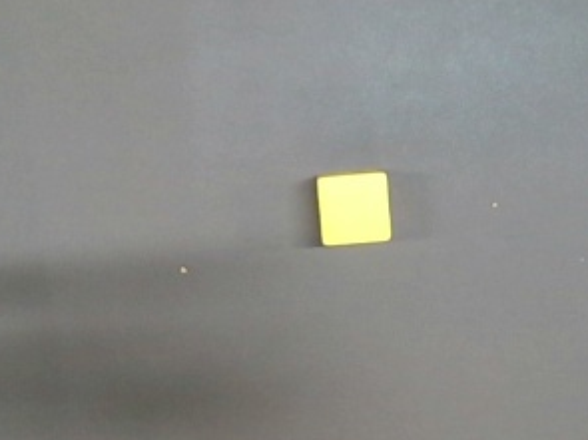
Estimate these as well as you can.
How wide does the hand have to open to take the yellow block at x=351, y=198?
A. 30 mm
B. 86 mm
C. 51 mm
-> C
